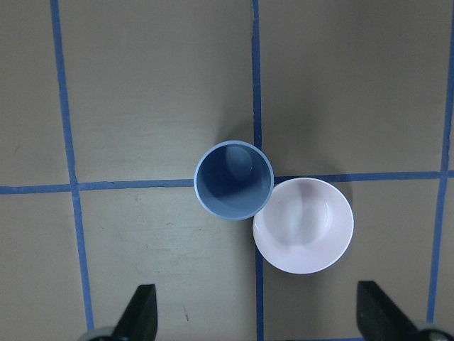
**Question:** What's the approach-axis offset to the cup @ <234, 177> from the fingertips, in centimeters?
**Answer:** 23.8

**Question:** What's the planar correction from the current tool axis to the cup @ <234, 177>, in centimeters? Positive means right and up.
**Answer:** -0.6, 2.5

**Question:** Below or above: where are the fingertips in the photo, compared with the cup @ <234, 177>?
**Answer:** below

